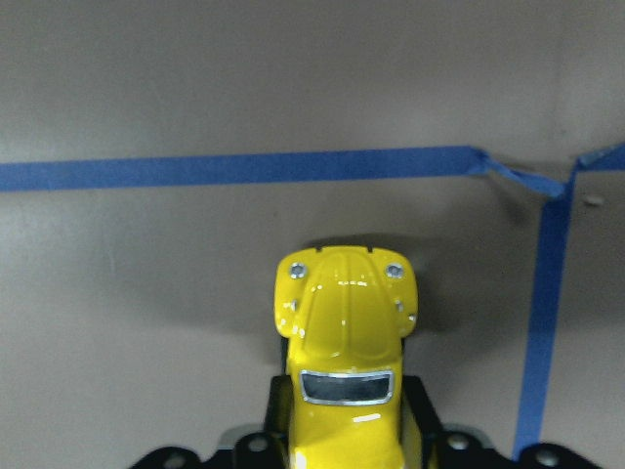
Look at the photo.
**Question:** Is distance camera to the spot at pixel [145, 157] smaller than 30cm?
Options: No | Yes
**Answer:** Yes

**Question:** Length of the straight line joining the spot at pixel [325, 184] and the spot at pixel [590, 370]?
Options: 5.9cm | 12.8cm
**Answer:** 12.8cm

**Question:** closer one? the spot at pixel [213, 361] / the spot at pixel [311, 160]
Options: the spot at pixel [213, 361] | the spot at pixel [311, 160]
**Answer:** the spot at pixel [311, 160]

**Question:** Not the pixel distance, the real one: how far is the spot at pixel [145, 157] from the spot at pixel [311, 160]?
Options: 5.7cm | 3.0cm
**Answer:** 5.7cm

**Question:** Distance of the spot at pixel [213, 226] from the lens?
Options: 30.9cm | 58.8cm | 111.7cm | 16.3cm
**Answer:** 16.3cm

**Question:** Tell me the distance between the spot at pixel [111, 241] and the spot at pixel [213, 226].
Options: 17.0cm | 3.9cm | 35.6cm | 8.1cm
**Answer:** 3.9cm

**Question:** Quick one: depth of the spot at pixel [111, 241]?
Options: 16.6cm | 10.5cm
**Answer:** 16.6cm

